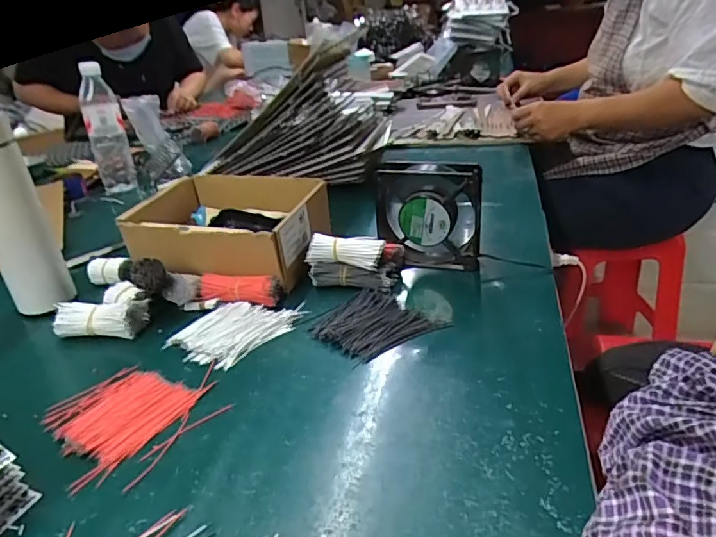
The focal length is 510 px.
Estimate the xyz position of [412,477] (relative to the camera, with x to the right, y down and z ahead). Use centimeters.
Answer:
(3.8, 14.7, 36.0)

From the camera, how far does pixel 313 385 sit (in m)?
0.458

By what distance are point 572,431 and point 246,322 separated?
1.088ft

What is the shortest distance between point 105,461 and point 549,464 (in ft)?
1.096

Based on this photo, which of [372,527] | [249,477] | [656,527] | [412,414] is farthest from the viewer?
[412,414]

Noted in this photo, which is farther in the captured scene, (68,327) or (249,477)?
(68,327)

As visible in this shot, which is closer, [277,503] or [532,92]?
[277,503]

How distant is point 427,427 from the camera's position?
39.9 centimetres

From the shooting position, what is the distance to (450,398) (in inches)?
16.61

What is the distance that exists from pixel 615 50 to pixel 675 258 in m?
0.516

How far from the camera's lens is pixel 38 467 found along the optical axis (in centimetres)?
40.2

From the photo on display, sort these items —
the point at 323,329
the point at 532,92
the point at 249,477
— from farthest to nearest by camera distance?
the point at 532,92
the point at 323,329
the point at 249,477

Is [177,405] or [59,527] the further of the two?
[177,405]

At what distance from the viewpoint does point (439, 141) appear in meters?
1.150

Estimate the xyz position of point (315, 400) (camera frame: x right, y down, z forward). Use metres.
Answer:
(-0.036, 0.114, 0.438)

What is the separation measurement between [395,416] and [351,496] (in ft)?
0.261

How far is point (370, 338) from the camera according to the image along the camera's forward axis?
50.0 cm

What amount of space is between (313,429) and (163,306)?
270mm

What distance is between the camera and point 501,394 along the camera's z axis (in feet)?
1.382

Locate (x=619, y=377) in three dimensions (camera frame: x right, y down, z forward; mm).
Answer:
(345, 144, 673)

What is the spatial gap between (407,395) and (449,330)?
0.345 feet

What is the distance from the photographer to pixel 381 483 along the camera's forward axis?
35.7 cm

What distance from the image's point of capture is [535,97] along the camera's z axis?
1.330 meters
